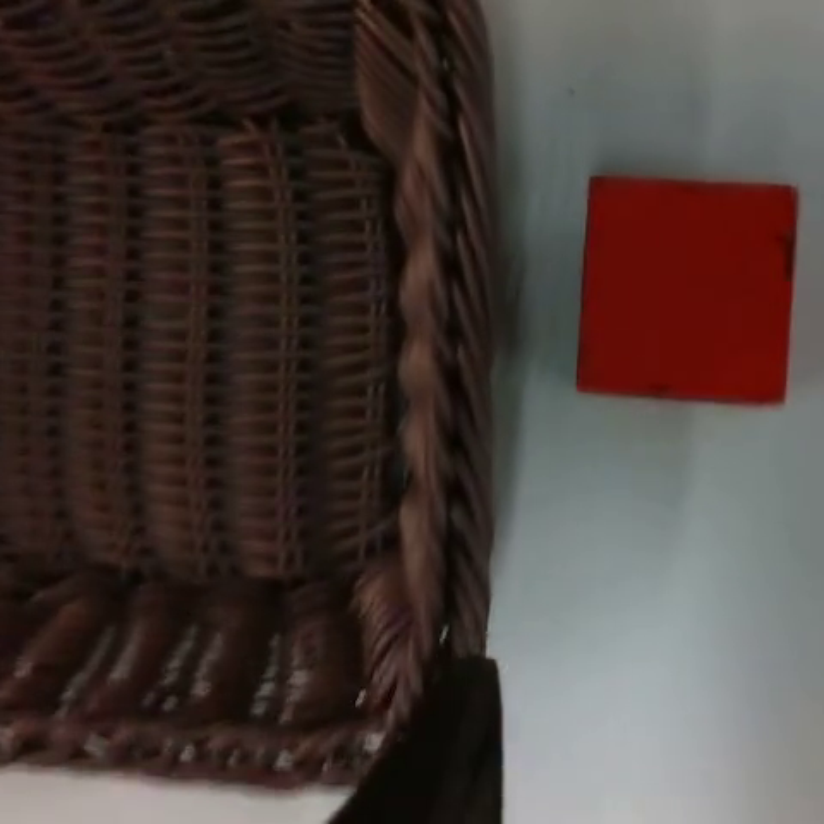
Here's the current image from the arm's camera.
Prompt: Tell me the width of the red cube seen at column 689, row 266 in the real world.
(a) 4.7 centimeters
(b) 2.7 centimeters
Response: (a) 4.7 centimeters

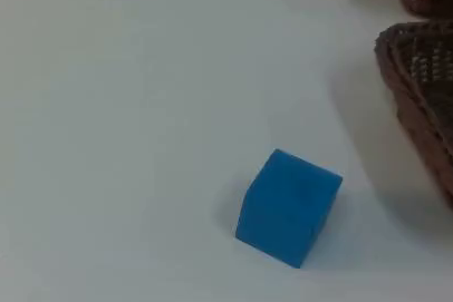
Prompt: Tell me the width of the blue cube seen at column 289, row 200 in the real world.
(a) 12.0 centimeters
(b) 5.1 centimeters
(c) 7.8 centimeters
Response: (b) 5.1 centimeters

